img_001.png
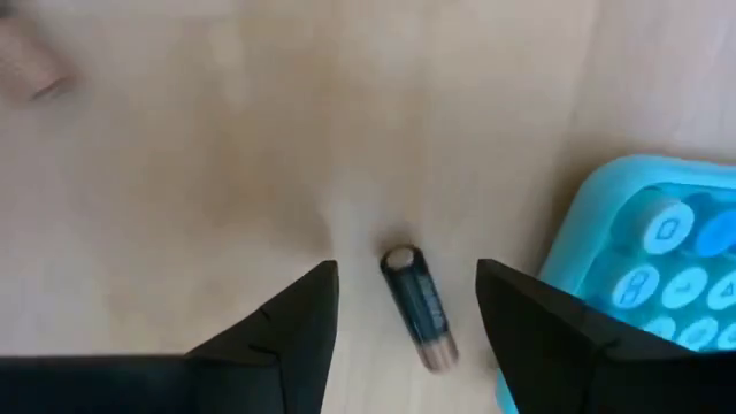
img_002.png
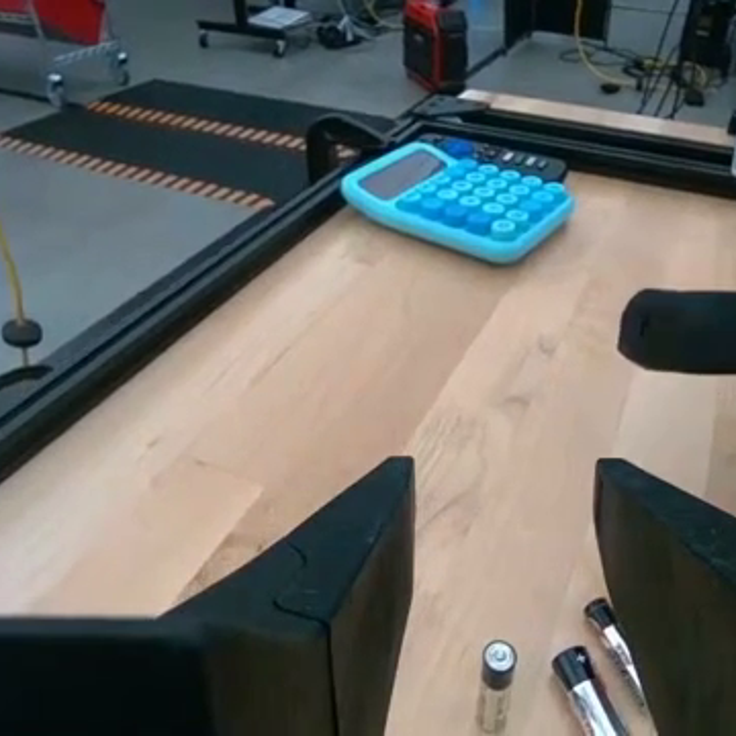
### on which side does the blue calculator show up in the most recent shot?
Right.

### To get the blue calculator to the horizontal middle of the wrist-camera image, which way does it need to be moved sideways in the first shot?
Left.

